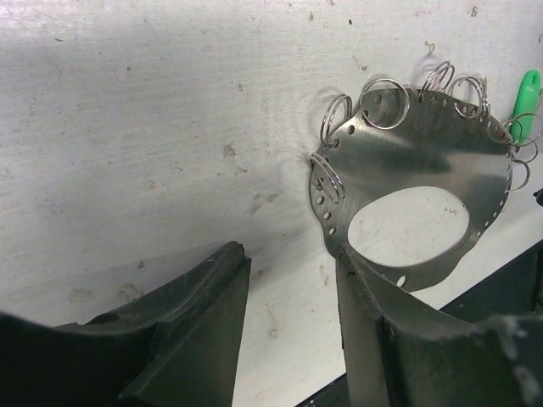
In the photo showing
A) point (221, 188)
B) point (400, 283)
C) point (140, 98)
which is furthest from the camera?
point (400, 283)

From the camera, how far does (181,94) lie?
0.125 meters

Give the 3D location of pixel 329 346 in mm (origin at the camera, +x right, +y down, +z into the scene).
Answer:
(33, 81, 204)

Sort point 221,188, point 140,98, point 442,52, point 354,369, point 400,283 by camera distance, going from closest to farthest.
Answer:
point 354,369
point 140,98
point 221,188
point 442,52
point 400,283

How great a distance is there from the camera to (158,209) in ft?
0.433

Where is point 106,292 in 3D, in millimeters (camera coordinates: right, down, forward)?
(-57, 31, 132)

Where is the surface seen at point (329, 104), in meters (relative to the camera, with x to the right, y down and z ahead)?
(0.025, -0.042, 0.155)

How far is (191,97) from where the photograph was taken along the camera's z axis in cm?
12.7

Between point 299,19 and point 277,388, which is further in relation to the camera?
point 277,388

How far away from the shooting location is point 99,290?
131 mm

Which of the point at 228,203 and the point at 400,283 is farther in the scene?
the point at 400,283

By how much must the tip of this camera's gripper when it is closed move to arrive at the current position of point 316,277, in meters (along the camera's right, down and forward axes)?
(0.015, 0.018, 0.033)

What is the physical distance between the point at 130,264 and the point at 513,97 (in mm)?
244

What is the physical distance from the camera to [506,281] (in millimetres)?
302

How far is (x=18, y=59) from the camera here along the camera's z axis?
102mm

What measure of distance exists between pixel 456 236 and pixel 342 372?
11.7 centimetres

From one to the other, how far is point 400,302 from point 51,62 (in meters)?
0.111

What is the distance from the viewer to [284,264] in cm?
16.9

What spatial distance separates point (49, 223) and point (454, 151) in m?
0.199

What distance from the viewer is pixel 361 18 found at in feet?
0.494

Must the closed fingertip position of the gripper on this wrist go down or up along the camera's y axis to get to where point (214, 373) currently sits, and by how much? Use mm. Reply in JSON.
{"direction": "down", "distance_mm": 26}

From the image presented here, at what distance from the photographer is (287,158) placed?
15.3 centimetres

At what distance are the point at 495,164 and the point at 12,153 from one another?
0.254 m

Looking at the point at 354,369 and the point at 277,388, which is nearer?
the point at 354,369

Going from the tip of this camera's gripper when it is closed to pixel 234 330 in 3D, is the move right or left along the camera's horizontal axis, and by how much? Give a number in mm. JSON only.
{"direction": "left", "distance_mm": 20}

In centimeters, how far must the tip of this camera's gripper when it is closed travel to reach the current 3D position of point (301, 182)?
3.0

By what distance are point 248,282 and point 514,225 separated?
0.245m
